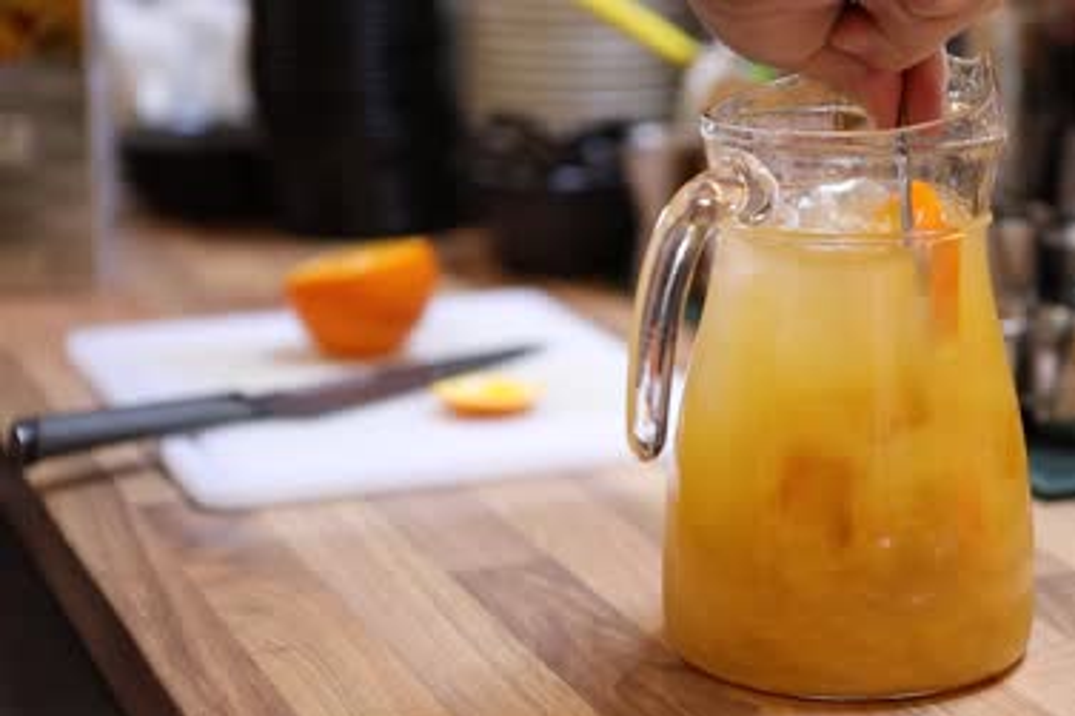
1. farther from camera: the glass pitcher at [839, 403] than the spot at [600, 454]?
no
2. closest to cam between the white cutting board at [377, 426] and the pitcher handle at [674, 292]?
The pitcher handle is the nearer one.
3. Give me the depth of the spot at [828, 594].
Maybe 120.6 cm.
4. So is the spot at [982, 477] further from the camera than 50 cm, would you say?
yes
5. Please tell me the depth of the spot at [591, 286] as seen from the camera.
187.9 cm from the camera.
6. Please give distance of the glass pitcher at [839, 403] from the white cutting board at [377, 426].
Estimated: 39.8 cm.
